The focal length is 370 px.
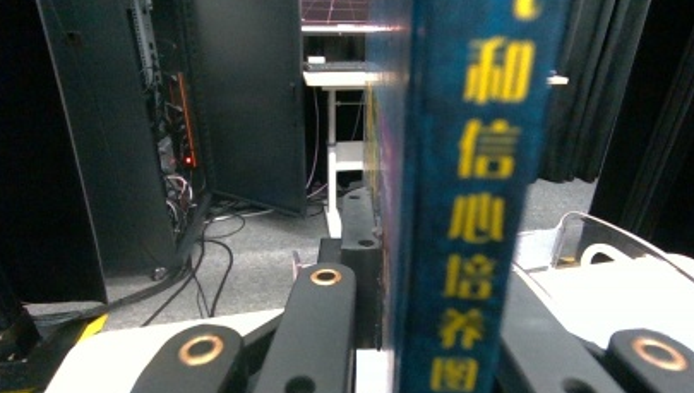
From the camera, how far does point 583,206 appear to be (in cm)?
211.6

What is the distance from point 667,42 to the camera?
3.663 feet

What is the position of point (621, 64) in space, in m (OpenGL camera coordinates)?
(1.577, 0.759, -2.104)

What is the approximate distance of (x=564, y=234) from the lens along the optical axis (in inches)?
12.61

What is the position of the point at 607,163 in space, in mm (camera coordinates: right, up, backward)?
(917, 115, -1289)

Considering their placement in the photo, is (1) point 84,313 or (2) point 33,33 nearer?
(2) point 33,33

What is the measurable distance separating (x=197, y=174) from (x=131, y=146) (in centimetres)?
61.1

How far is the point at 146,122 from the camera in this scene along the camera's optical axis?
121.8 centimetres

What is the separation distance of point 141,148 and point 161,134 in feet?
1.447

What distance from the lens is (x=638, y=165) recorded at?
50.34 inches

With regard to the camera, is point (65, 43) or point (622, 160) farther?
point (622, 160)

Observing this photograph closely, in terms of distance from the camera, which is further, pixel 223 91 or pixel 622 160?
pixel 223 91

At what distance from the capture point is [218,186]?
6.285ft

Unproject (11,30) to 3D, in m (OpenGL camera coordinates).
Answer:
(-0.765, 0.379, -0.857)

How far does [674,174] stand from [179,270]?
1.817 meters

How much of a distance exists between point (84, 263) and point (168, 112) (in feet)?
2.681

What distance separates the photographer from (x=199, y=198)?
5.925 feet

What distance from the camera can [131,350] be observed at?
36.8 centimetres

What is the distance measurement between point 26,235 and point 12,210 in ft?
0.271

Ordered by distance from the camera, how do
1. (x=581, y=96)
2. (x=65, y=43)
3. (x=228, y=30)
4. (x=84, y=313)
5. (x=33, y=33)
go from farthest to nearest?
(x=581, y=96) → (x=228, y=30) → (x=84, y=313) → (x=65, y=43) → (x=33, y=33)

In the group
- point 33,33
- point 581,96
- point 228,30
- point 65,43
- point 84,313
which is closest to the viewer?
point 33,33

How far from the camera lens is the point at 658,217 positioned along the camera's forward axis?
1.296m

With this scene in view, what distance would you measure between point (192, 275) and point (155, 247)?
188 mm
